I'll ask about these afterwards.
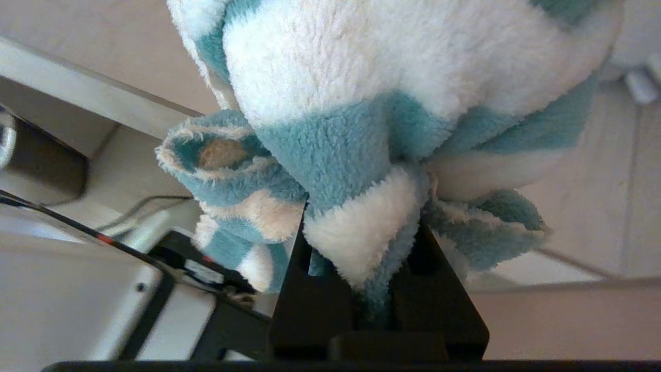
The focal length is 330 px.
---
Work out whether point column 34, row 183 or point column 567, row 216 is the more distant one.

point column 34, row 183

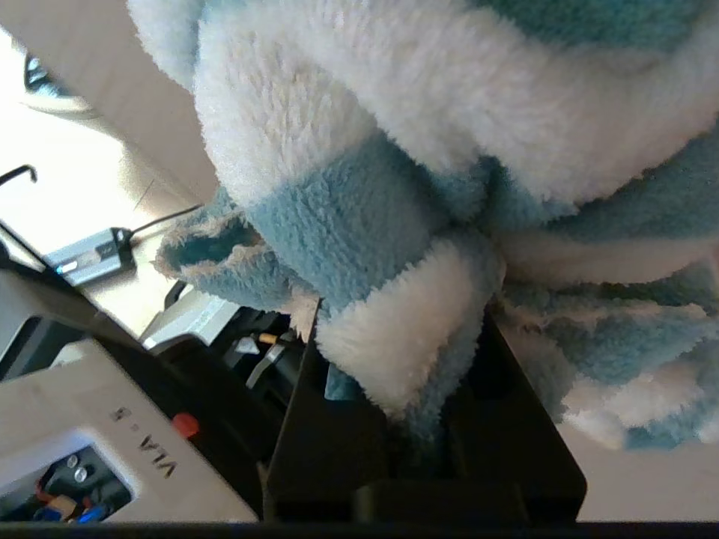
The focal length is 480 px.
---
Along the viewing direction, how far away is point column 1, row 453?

10.3 inches

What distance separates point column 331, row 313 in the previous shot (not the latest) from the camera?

2.8 inches

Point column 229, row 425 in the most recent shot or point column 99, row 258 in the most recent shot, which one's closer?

point column 229, row 425 in the most recent shot

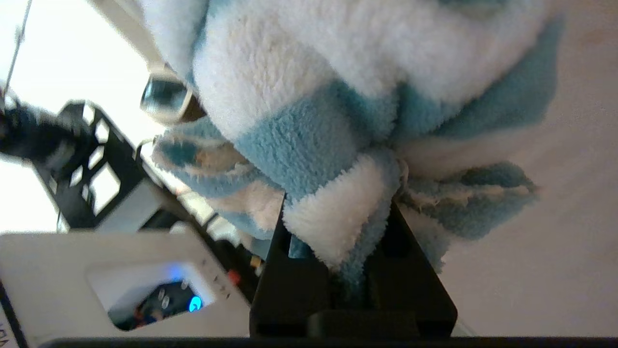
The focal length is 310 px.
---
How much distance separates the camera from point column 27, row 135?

15.7 inches

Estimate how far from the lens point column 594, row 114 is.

11.7 inches

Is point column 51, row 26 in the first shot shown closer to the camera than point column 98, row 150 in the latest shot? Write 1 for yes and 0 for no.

1

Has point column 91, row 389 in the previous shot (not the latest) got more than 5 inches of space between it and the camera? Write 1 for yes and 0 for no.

1

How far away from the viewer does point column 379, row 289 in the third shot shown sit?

2.9 inches

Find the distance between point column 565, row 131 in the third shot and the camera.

11.8 inches

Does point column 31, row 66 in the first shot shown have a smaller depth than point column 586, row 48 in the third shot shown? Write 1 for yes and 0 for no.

0

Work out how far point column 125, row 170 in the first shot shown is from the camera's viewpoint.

50.5 inches

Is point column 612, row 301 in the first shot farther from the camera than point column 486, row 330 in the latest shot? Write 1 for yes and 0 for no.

1

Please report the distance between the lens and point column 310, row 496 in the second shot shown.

2.6 inches

